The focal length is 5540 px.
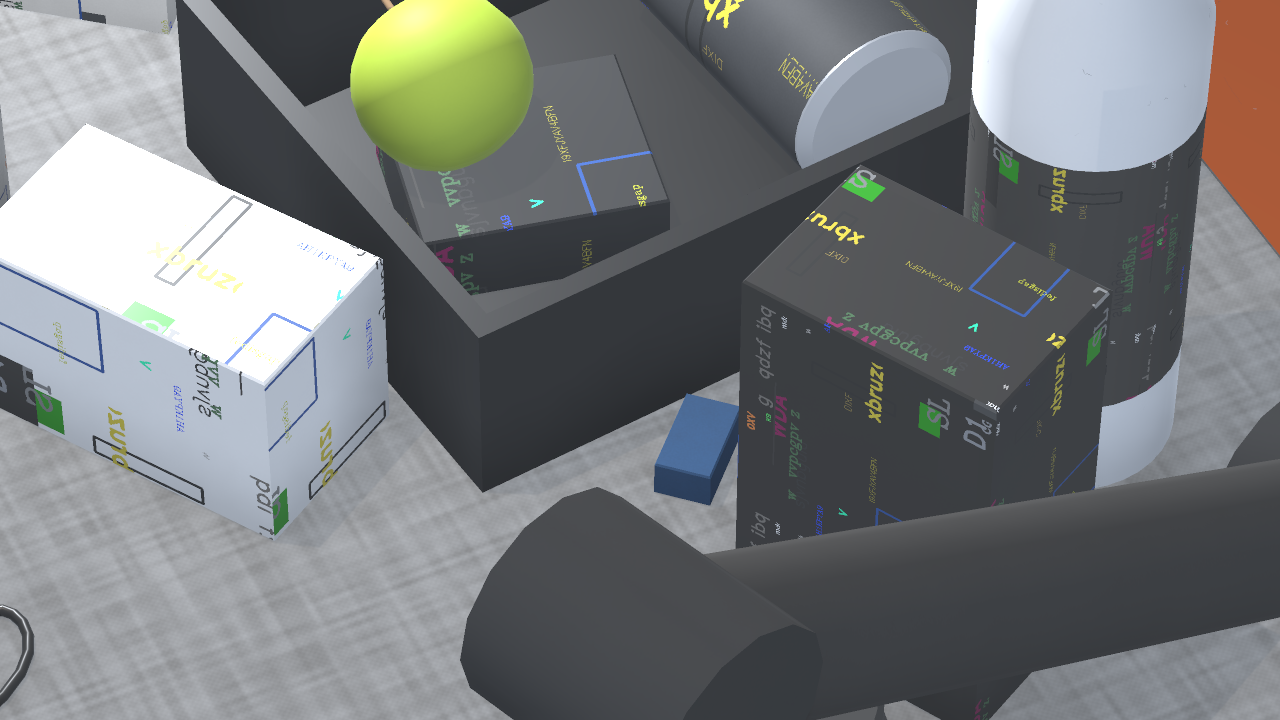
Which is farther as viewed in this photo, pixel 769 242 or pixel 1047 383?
pixel 769 242

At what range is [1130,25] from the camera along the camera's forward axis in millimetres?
1727

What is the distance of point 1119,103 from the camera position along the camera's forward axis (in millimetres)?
1739

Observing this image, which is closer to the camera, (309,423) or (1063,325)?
(1063,325)

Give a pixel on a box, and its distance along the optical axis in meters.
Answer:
(542, 187), 1.921 meters

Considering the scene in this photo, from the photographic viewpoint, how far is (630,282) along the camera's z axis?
72.44 inches

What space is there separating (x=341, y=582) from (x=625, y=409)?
0.12 m

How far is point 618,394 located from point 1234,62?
1.45 metres

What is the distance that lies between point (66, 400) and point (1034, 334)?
1.163 ft

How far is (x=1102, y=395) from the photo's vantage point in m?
1.75

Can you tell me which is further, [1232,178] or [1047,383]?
[1232,178]

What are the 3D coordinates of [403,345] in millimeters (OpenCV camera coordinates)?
(-80, -5, 1875)

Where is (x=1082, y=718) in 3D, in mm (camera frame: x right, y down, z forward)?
(144, 116, 1799)

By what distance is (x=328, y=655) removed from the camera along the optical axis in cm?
181.7

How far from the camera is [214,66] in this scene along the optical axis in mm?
1925

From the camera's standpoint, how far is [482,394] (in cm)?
183.3

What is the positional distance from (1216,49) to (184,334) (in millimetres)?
1550

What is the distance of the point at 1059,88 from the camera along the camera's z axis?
5.699 feet
